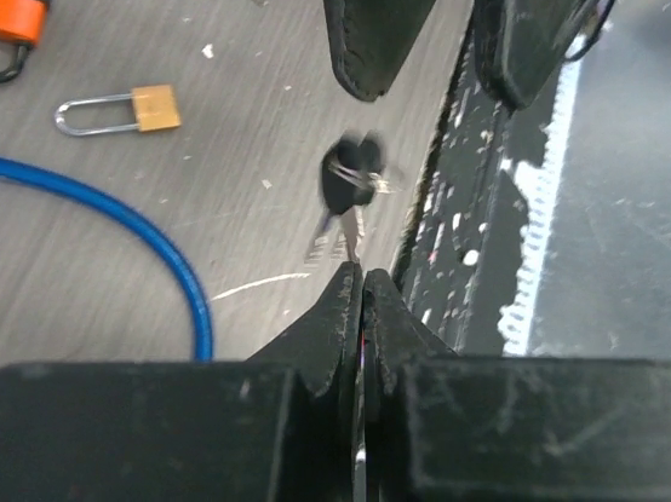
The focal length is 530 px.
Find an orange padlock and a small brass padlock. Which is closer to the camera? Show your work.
Orange padlock: pixel (5, 3), depth ≈ 31.3 cm
Small brass padlock: pixel (154, 105), depth ≈ 34.8 cm
Compare the depths: 31.3 < 34.8
Answer: orange padlock
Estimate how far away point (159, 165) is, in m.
0.35
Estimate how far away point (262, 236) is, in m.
0.37
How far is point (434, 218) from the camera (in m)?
0.44
